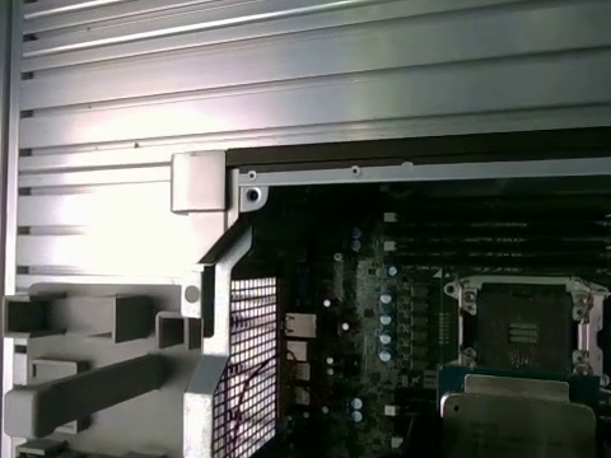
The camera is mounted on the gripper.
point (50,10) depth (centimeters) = 48
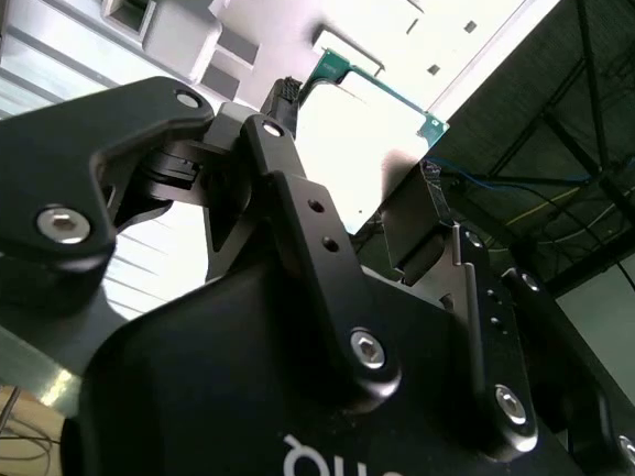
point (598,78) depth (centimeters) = 121
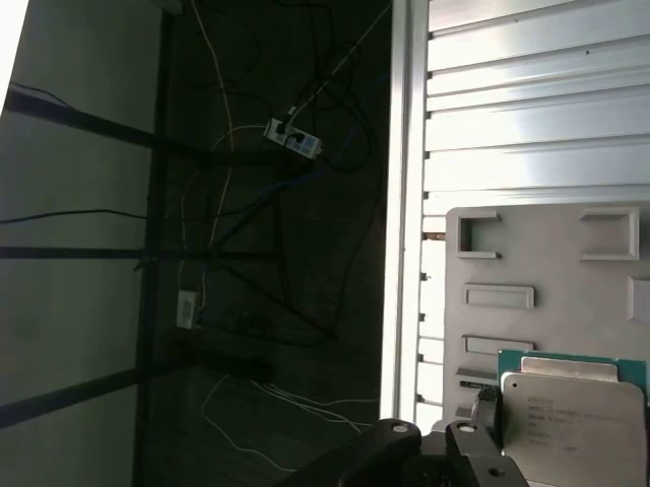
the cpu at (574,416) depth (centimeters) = 12
